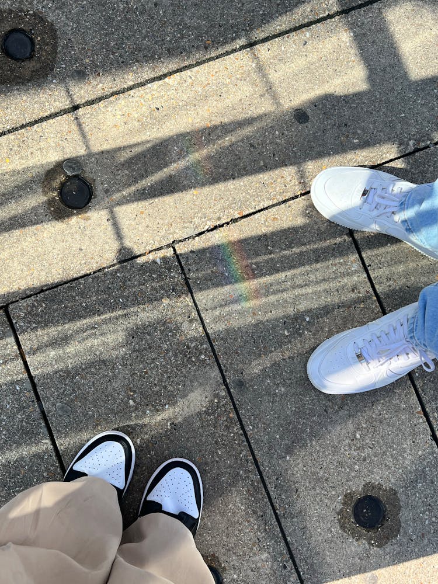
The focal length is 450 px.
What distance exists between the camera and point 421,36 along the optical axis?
2.39 meters

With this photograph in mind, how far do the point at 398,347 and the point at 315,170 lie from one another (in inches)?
39.3

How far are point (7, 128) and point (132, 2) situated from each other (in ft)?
3.03

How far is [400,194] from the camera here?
222cm

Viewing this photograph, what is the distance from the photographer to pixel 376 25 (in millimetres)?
2383

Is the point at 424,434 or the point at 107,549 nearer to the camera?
the point at 107,549

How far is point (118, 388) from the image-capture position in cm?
224

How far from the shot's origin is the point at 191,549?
6.08ft

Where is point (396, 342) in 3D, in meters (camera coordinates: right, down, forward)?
(0.86, 0.24, 2.16)

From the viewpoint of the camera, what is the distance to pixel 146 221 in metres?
2.29

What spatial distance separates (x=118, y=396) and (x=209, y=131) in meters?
1.44

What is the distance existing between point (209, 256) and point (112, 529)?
4.27 feet

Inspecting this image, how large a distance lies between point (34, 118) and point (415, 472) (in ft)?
8.77

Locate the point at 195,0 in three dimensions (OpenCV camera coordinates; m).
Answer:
(-0.12, -1.53, 2.34)

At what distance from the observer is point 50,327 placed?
2246 millimetres

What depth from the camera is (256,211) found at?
2.32 m

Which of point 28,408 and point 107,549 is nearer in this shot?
point 107,549

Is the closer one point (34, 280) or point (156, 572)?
point (156, 572)

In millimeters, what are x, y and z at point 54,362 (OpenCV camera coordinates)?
(-825, 353, 2236)

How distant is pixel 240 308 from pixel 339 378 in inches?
23.6

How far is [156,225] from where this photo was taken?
7.53ft
